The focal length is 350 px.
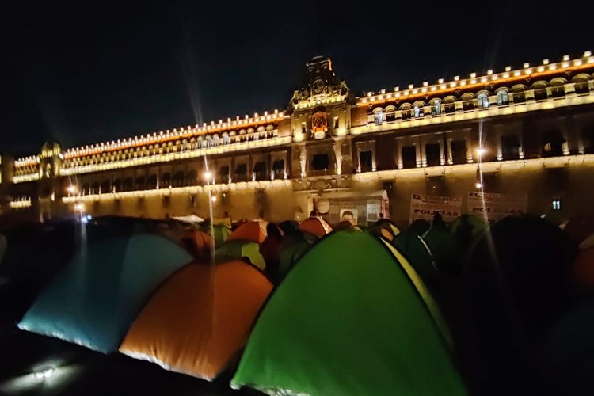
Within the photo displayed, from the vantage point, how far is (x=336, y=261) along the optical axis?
13.7ft

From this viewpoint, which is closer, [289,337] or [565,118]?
[289,337]

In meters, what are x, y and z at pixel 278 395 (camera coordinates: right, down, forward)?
(-0.21, 2.28, 4.06)

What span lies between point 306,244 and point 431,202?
1329cm

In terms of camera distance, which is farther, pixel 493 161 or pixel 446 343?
pixel 493 161

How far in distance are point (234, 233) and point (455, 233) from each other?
29.8ft

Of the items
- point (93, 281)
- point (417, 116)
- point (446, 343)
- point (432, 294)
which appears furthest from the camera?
point (417, 116)

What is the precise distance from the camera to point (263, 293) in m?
5.27

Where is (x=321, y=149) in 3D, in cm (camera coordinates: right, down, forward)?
(264, -515, 3725)

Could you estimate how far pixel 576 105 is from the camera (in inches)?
1150

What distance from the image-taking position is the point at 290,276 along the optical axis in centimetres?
438

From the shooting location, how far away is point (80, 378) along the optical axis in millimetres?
4691

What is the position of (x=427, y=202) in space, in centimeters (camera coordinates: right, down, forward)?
(753, 25, 2036)

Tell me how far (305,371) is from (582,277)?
536 centimetres

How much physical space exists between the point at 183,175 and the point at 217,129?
24.6 feet

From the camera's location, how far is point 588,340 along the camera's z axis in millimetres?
3447

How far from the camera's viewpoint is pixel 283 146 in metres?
39.3

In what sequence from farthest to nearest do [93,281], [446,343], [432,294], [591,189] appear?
[591,189], [93,281], [432,294], [446,343]

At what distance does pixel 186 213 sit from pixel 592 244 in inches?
1700

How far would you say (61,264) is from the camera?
9.73m

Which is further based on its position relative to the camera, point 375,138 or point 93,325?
point 375,138

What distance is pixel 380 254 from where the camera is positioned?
409 centimetres

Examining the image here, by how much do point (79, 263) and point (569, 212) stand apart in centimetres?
3467
